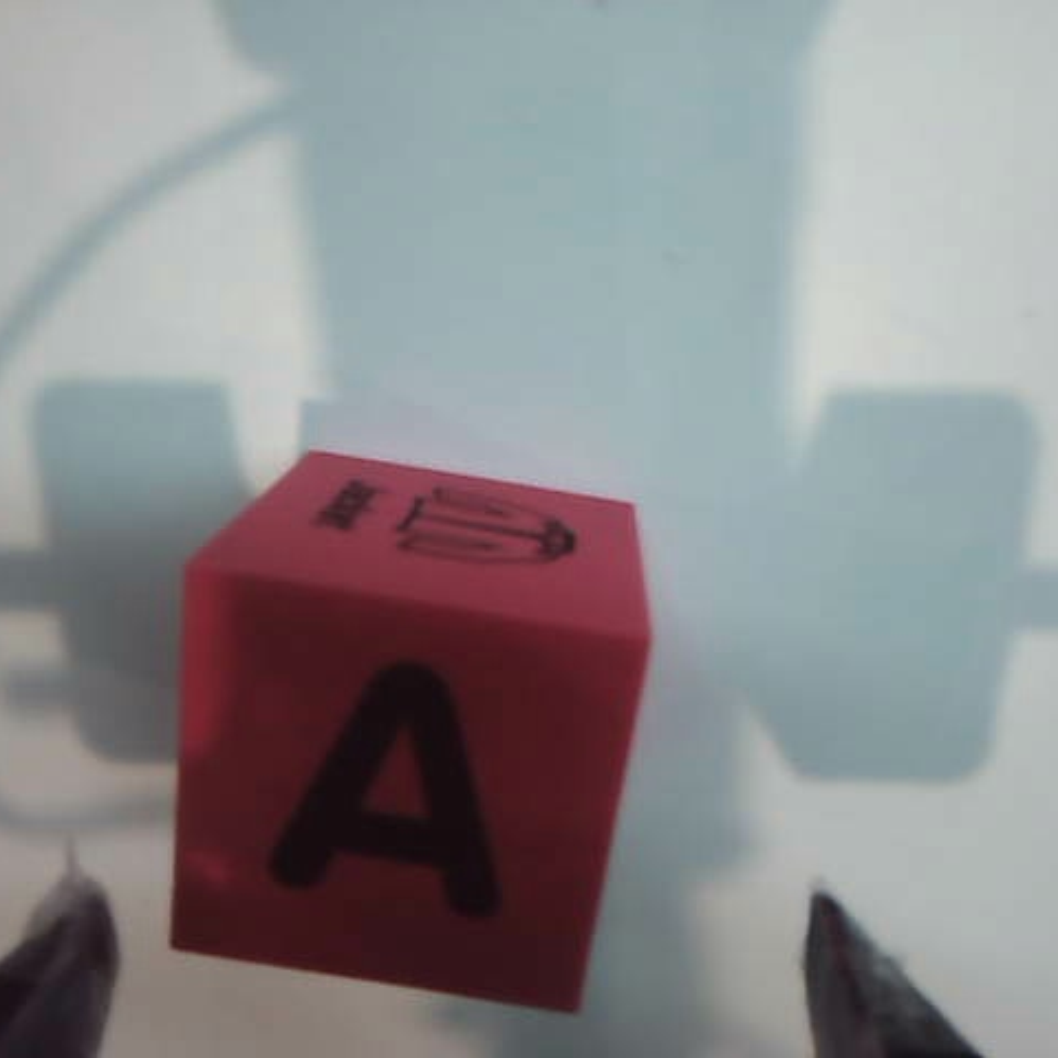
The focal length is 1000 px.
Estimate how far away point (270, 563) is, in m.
0.111
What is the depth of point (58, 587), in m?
0.165
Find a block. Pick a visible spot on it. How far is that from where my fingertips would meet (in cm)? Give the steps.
Where the fingertips would meet: at (456, 915), depth: about 9.6 cm
Block: at (413, 644), depth: about 10.9 cm
Ahead = object depth - fingertip depth = 10.9 - 9.6 = 1.3 cm
Right of the fingertips: about -0.6 cm
Down from the fingertips: about -2.4 cm
Total distance = sqrt(ahead^2 + right^2 + down^2) = sqrt(1.3^2 + (-0.6)^2 + (-2.4)^2) = 2.8 cm
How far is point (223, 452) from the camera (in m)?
0.157
